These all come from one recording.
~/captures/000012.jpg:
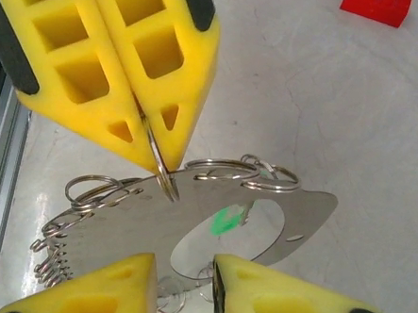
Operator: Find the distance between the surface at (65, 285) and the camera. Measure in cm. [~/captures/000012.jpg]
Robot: The camera is 7.3 cm from the surface at (65, 285).
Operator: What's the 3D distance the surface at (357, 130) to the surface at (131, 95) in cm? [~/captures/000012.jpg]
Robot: Just about 28.2 cm.
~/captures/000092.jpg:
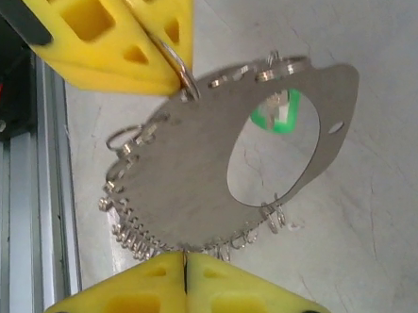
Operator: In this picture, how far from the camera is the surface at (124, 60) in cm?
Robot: Roughly 9.3 cm.
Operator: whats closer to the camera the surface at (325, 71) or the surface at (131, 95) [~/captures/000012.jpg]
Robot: The surface at (131, 95) is closer.
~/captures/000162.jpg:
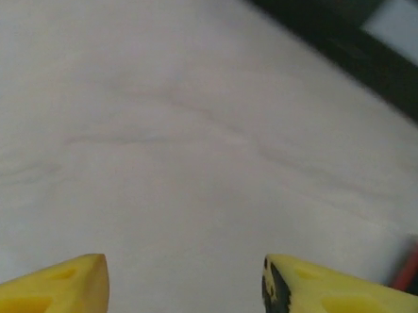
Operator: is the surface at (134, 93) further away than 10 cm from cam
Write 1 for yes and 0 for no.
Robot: 1
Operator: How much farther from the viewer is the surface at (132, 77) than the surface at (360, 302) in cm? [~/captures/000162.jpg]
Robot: Just about 15.7 cm.
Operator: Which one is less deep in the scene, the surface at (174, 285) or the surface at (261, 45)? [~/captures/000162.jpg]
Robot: the surface at (174, 285)
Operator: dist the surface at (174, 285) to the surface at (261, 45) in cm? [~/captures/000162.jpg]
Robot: Roughly 16.5 cm in a straight line.
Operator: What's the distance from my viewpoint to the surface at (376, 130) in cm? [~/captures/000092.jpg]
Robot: 28.9 cm, roughly.
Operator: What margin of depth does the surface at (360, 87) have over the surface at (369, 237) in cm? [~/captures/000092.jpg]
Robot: Depth difference is 4.6 cm.
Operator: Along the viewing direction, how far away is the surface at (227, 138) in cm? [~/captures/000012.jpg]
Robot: About 31.2 cm.
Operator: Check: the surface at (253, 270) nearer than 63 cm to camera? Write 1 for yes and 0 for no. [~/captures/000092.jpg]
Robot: 1
